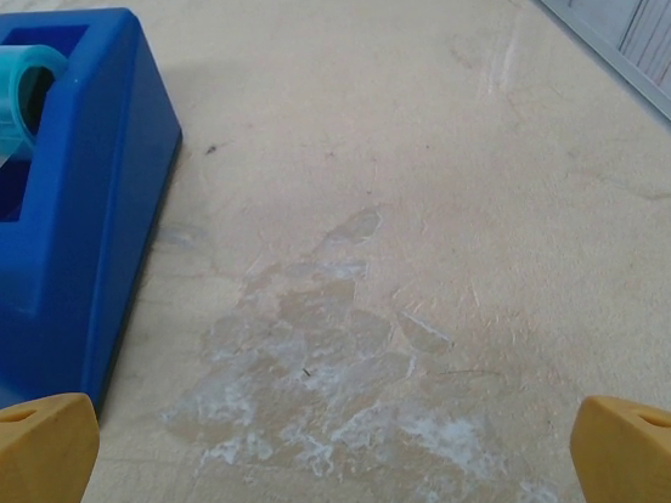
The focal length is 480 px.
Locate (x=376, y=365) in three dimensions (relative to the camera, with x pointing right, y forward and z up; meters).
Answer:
(0.014, 0.164, -0.039)

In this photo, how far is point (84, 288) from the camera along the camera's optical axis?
0.15 meters

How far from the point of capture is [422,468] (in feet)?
0.47

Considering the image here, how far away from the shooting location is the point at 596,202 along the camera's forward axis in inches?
8.12

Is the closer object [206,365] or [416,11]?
[206,365]

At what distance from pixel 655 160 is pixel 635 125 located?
2.6 cm

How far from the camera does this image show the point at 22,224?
0.451 feet

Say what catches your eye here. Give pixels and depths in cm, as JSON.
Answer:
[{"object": "blue tape dispenser", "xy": [54, 212], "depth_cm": 13.9}]

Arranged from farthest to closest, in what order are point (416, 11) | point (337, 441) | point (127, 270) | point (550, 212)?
point (416, 11) → point (550, 212) → point (127, 270) → point (337, 441)

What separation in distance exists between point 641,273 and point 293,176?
0.15 metres

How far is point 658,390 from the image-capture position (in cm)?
15.6

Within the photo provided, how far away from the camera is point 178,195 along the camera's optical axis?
21.7cm

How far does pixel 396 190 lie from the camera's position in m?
0.21

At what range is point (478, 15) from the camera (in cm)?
30.8

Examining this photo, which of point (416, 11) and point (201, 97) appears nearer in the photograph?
point (201, 97)

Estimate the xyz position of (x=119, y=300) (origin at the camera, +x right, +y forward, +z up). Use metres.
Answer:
(-0.076, 0.168, -0.017)

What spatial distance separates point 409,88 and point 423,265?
120 millimetres

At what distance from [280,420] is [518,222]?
12.4cm
